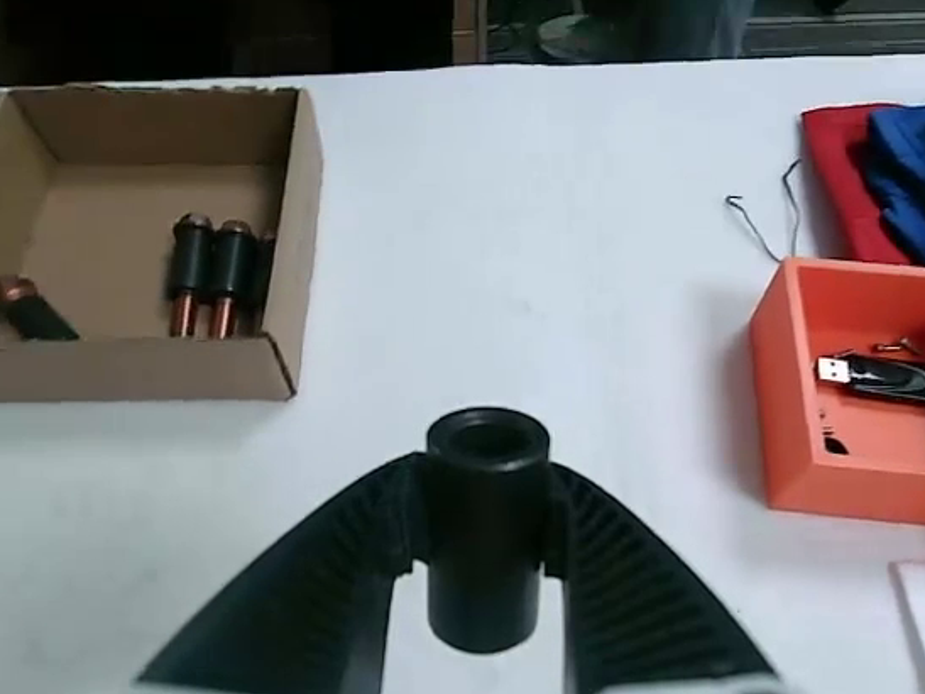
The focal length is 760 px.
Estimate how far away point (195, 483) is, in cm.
32.4
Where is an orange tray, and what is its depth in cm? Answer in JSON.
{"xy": [898, 473], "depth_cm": 28.6}
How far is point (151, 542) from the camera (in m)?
0.311
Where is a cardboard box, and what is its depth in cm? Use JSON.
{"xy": [122, 369], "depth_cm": 32.0}
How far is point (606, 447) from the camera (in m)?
0.339
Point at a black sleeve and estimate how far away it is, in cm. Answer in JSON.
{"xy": [484, 530], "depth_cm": 12.2}
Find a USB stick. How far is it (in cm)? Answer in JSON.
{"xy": [878, 376], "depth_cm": 34.9}
